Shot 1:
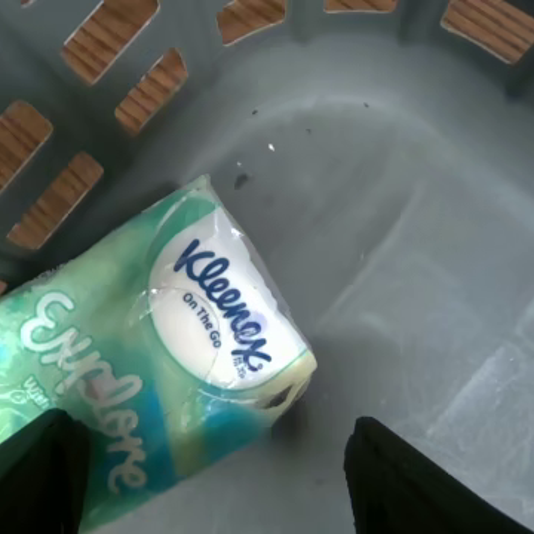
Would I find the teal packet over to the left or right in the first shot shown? left
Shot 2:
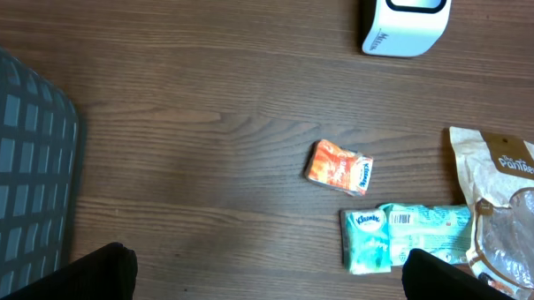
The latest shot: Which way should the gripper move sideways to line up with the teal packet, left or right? right
